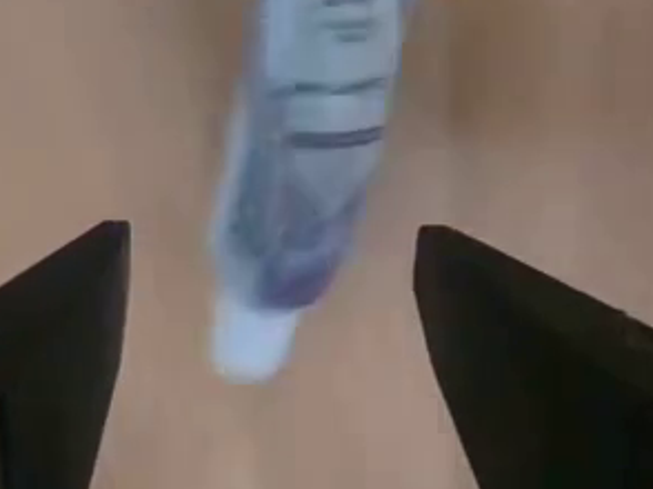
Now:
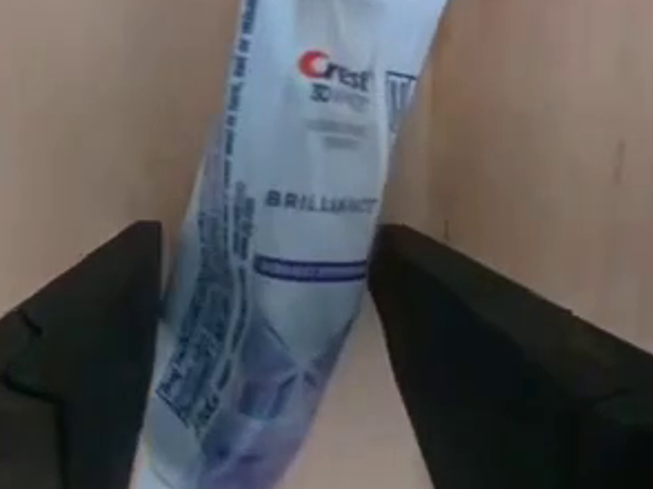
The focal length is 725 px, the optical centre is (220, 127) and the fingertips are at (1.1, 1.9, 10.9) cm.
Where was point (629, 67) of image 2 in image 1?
out of view
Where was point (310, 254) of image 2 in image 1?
[331, 127]
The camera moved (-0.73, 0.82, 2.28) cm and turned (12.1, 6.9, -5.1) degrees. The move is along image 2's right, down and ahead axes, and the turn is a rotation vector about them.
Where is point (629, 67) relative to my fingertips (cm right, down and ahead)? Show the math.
Same point in image 1: out of view, so can't triangulate
Estimated depth ≈ 9.6 cm
Right of the camera = (x - centre x) × depth / focal length = (629 - 220) × 9.6 / 725 = 5.4 cm
Down from the camera = (y - centre y) × depth / focal length = (67 - 127) × 9.6 / 725 = -0.8 cm
Offset = (right, down, depth) - fingertips = (5.4, -0.8, 9.6) - (1.1, 1.9, 10.9) = (4.3, -2.7, -1.3) cm
Between the fingers? no
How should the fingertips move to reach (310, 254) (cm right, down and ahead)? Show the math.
Same point in image 1: (331, 127)
Lens distortion: small
Corrected for the turn = (331, 127) rotated by (-12.1, -6.9, 5.1) degrees = (237, 288)
Parallax in x = 237 - 310 = -73 px
Pixels from centre = 237 - 220 = 17 px
Depth = (focal length × move right - pixels from centre × move ahead) / parallax = (725 × (-0.73) - 17 × 2.28) / (-73) = (-529.25 - 38.76) / (-73) = -568.01 / (-73) = 7.8 cm
Right of the camera = (x - centre x) × depth / focal length = (310 - 220) × 7.8 / 725 = 1.0 cm
Down from the camera = (y - centre y) × depth / focal length = (254 - 127) × 7.8 / 725 = 1.4 cm
Offset = (right, down, depth) - fingertips = (1.0, 1.4, 7.8) - (1.1, 1.9, 10.9) = (-0.1, -0.5, -3.1) cm
Between the fingers? maybe
